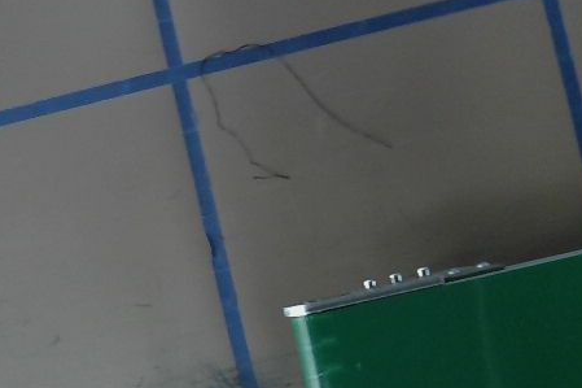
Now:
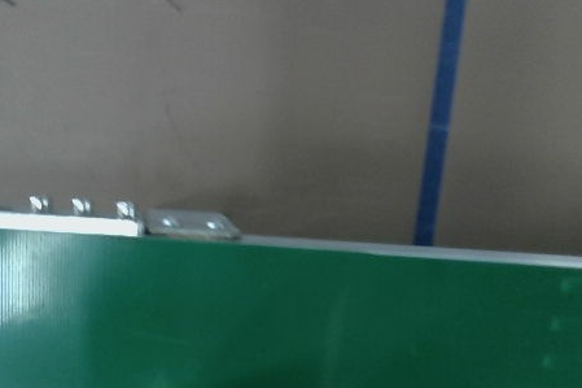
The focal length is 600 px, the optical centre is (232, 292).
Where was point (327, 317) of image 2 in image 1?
[579, 302]
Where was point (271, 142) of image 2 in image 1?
[475, 209]
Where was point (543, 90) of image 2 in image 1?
out of view
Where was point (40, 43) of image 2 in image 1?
[309, 195]
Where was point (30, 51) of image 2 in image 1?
[304, 202]
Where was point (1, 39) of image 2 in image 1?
[285, 200]
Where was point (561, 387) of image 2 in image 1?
out of view
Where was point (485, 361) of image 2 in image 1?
out of view
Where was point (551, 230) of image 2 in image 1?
out of view
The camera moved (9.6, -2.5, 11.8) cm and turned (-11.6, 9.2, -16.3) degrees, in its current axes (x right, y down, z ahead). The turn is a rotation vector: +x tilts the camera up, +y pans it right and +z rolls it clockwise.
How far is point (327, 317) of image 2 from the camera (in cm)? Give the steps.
Same point in image 1: (579, 302)
Lens distortion: small
Without the rotation = (579, 302) rotated by (11.6, -9.2, 16.3) degrees = (463, 262)
Parallax in x = 463 - 327 = 136 px
Pixels from centre = 463 - 232 = 231 px
Depth = (focal length * move right - pixels from centre * move ahead) / parallax = (600 * 9.6 - 231 * 11.8) / 136 = (5760 - 2725.8) / 136 = 3034.2 / 136 = 22.3 cm
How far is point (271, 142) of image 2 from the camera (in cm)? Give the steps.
Same point in image 1: (475, 209)
Lens distortion: small
Without the rotation = (475, 209) rotated by (11.6, -9.2, 16.3) degrees = (407, 148)
Parallax in x = 407 - 271 = 136 px
Pixels from centre = 407 - 232 = 175 px
Depth = (focal length * move right - pixels from centre * move ahead) / parallax = (600 * 9.6 - 175 * 11.8) / 136 = (5760 - 2065) / 136 = 3695 / 136 = 27.2 cm
